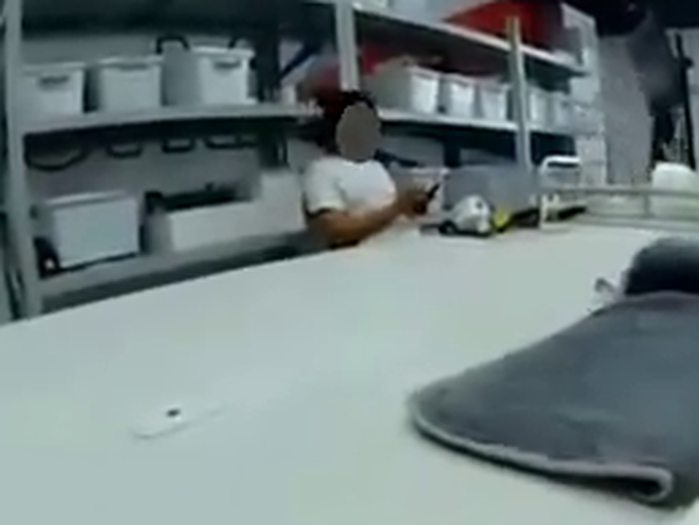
Q1. Depth reading at the surface at <66, 280>?
A1. Somewhere near 1901 mm.

Q2. For this image, is the surface at <399, 366> less than 200 mm away from the camera? Write 1 for yes and 0 for no.
A2. 0

Q3. What's the camera depth reading for the surface at <269, 520>?
A3. Its depth is about 220 mm.

Q4. Which is nearer to us in this shot, the surface at <63, 120> or the surface at <201, 236>?
A4. The closer one is the surface at <63, 120>.

